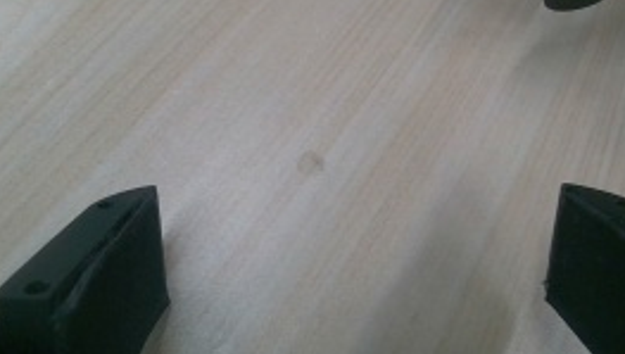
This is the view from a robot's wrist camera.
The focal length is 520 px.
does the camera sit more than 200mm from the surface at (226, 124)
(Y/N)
N
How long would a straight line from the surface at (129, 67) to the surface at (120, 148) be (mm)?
23
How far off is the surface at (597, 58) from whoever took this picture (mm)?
149
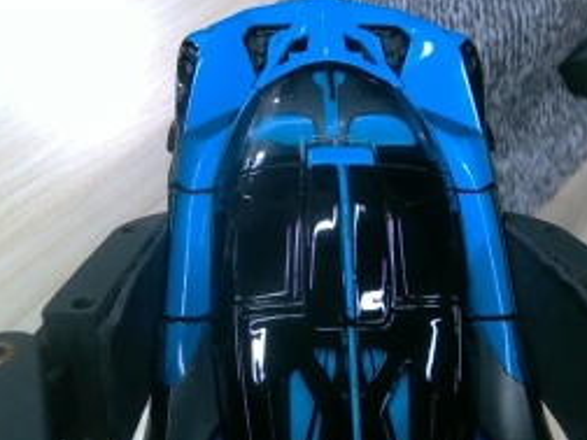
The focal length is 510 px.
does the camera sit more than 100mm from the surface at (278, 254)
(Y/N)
N
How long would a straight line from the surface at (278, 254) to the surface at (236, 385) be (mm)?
20
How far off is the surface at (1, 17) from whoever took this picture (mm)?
293
